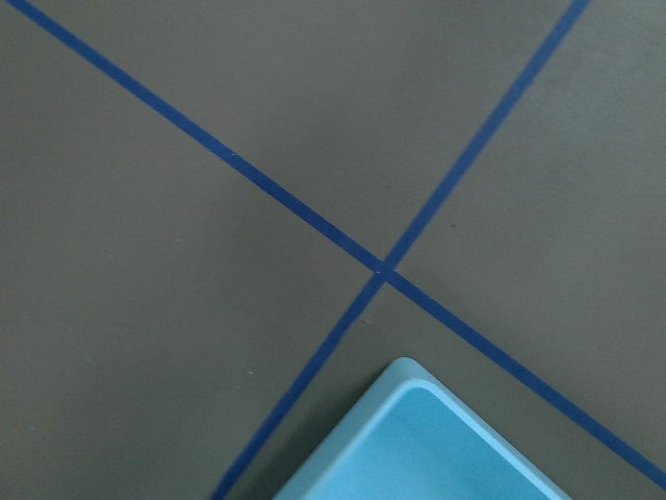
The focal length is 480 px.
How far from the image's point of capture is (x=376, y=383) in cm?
33.9

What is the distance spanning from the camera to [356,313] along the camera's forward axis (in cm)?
35.9

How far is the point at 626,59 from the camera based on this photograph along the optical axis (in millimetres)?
345

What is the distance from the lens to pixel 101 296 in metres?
0.374

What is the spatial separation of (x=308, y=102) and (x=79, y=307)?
0.783ft

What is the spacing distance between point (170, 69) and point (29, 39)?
0.120m

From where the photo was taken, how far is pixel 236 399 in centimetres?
36.6

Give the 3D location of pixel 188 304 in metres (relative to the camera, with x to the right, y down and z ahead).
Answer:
(-0.111, 0.043, 0.369)

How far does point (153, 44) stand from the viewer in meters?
0.373

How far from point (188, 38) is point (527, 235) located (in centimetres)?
29.7

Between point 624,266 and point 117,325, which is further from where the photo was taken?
point 117,325

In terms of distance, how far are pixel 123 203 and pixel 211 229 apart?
0.239 ft

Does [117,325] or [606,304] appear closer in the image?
[606,304]

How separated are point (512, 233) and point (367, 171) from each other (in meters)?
0.116

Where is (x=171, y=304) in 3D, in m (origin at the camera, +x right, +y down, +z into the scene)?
(-0.125, 0.043, 0.369)

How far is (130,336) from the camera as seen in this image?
372 millimetres

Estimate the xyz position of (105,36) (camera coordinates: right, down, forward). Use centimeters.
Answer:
(-17.8, -16.6, 37.5)

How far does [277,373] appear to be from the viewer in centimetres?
36.4

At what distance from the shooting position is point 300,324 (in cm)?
36.2

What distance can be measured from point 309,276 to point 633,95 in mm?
269
